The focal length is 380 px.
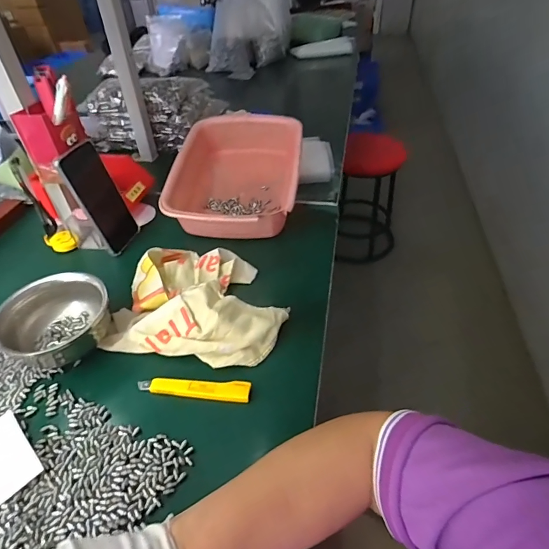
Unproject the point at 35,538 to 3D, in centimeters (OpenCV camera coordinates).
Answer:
(-20.6, 22.8, 32.6)

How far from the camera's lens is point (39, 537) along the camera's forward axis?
32.7 cm

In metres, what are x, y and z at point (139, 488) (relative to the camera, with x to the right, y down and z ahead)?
(-0.126, 0.201, 0.354)

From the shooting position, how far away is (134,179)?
71.8 centimetres

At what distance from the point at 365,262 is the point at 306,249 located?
112.4 cm

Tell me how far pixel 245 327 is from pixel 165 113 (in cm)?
59.2

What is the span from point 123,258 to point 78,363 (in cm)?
21.3

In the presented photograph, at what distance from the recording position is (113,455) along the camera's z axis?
14.90 inches

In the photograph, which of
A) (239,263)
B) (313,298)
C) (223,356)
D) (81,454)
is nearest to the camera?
(81,454)

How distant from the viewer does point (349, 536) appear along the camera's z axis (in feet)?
1.594

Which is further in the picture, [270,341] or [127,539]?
[270,341]

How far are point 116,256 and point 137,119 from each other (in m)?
0.366

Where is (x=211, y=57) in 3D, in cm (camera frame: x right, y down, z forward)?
(-24.5, -83.8, 146.0)

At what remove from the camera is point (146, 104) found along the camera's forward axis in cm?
81.7

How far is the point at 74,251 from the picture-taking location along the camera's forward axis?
0.635 meters

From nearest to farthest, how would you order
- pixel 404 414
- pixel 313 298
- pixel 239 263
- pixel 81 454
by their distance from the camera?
pixel 404 414 → pixel 81 454 → pixel 239 263 → pixel 313 298

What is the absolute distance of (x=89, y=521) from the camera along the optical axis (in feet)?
1.102

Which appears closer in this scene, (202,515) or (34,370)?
(202,515)

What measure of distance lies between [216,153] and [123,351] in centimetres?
45.4

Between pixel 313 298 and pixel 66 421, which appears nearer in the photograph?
pixel 66 421

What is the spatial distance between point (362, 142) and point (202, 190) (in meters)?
1.099

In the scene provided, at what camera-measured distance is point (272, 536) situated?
293 millimetres

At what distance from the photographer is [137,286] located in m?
0.520
